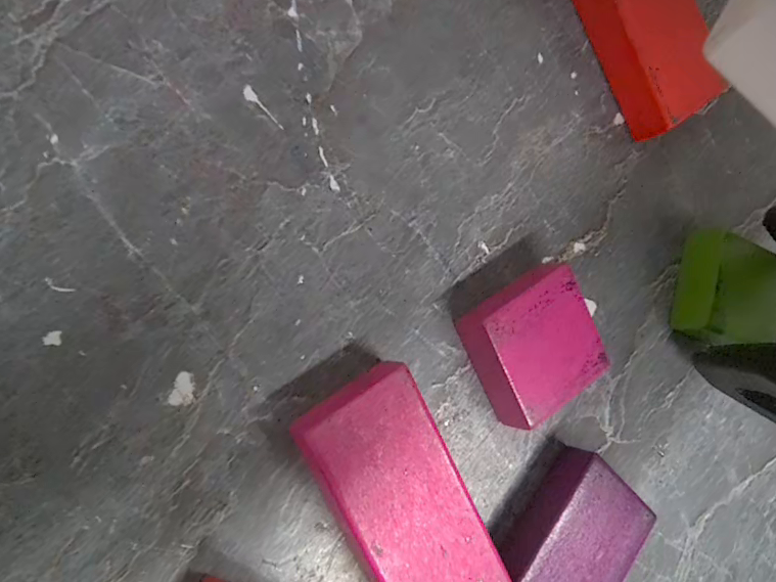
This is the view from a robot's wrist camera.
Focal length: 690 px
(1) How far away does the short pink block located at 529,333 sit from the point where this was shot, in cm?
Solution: 17.4 cm.
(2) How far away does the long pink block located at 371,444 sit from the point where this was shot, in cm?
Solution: 15.6 cm.
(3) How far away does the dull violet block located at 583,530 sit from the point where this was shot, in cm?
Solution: 18.1 cm.
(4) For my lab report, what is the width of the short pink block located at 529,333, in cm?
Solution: roughly 3.3 cm
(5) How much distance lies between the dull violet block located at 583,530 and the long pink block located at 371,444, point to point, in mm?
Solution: Looks like 65 mm.
